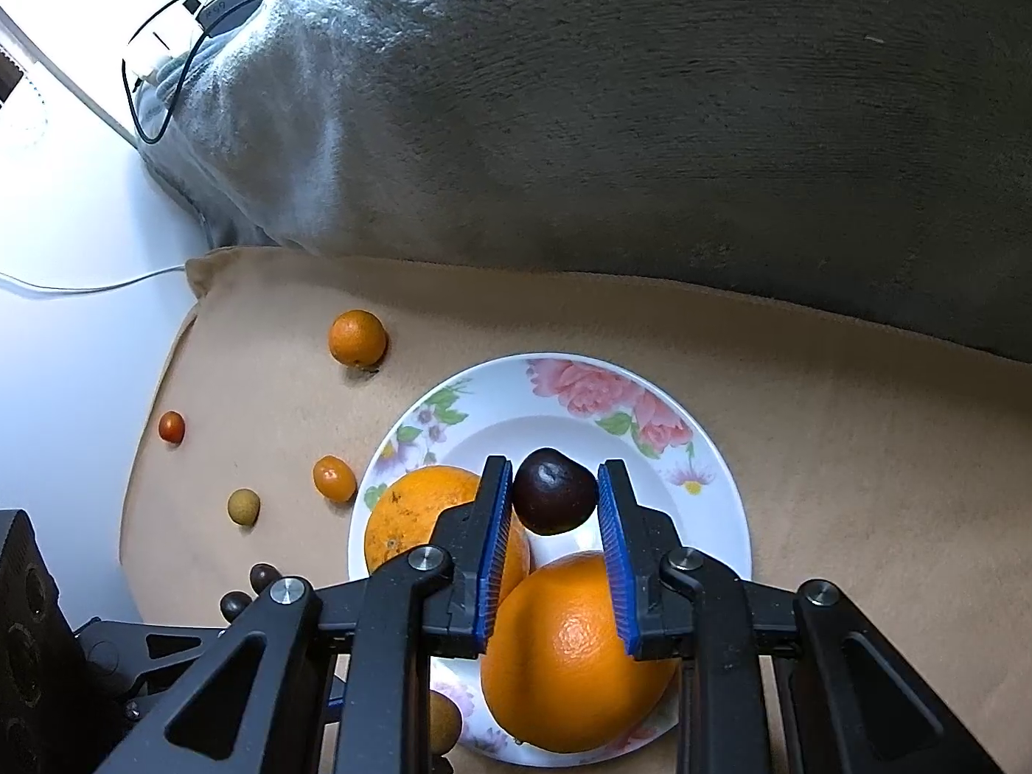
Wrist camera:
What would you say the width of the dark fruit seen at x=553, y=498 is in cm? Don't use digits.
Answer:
two centimetres
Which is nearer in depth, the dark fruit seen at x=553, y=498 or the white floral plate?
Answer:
the dark fruit
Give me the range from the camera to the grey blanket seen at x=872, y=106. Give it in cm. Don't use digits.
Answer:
eight centimetres
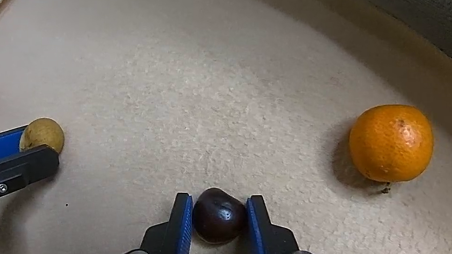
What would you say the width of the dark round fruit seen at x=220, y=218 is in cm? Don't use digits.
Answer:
two centimetres
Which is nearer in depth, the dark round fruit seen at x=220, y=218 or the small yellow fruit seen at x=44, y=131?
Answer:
the dark round fruit
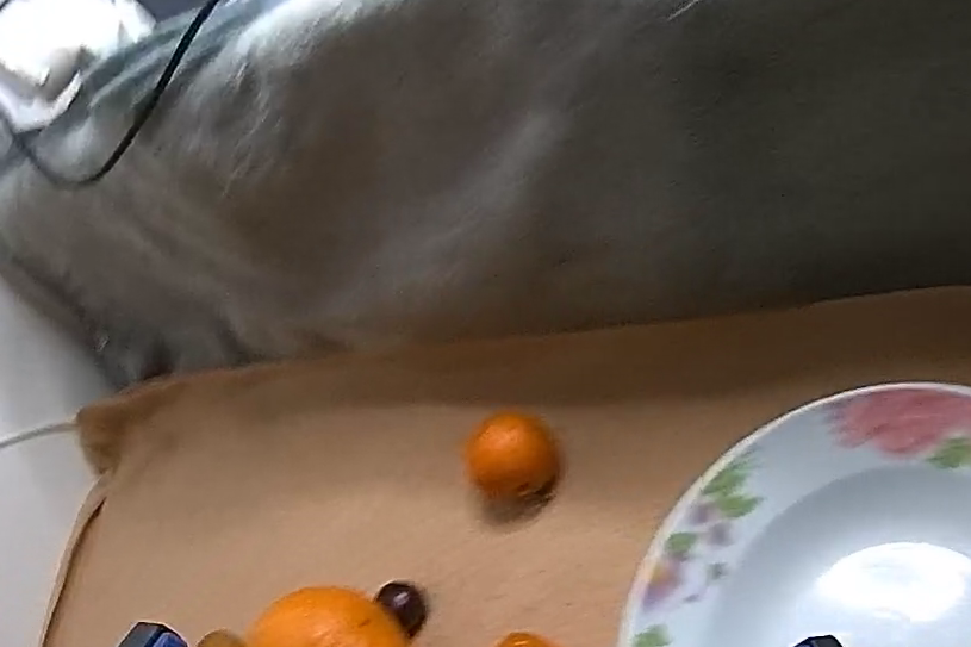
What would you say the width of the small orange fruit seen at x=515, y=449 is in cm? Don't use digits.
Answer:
four centimetres
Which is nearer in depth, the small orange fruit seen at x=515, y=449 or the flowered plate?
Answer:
the flowered plate
